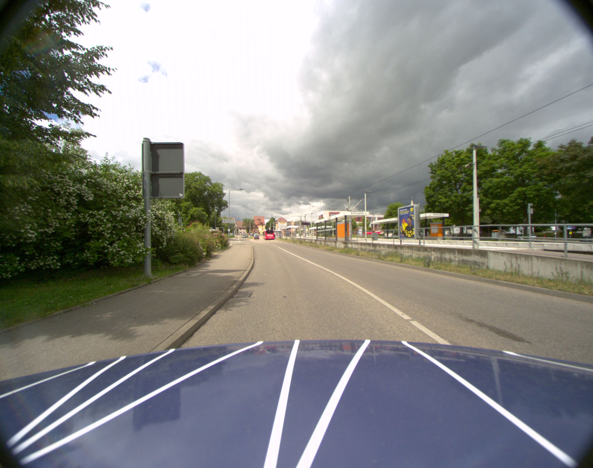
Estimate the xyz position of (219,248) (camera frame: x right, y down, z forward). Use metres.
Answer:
(-6.88, 1.03, 18.28)

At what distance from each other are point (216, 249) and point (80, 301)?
1275cm

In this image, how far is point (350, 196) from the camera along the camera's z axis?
3134cm

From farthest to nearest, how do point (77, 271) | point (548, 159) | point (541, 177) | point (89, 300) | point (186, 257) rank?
point (541, 177) > point (548, 159) > point (186, 257) > point (77, 271) > point (89, 300)

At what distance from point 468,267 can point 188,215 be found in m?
57.8

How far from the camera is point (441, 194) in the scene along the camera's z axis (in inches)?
1122

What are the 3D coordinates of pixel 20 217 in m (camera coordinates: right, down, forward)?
(-6.47, -0.44, 4.85)

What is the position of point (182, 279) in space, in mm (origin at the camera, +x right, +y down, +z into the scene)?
(-4192, 1567, 7568)

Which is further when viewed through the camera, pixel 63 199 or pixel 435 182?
pixel 435 182

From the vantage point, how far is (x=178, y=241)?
9.20 m

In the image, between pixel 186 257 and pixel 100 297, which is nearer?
pixel 100 297

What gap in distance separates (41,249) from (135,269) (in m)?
2.64

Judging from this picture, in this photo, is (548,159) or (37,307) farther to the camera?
(548,159)

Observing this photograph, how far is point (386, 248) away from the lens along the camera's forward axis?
13087 millimetres

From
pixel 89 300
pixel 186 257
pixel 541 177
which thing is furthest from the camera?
pixel 541 177

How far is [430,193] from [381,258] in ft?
78.4

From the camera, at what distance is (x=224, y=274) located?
28.4ft

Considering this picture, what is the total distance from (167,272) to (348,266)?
826 centimetres

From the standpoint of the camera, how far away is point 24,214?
495 cm

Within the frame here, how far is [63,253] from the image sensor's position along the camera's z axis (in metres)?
6.42

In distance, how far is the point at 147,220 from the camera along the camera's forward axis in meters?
6.89

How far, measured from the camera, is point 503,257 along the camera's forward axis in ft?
22.4

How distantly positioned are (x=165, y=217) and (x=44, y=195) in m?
3.16
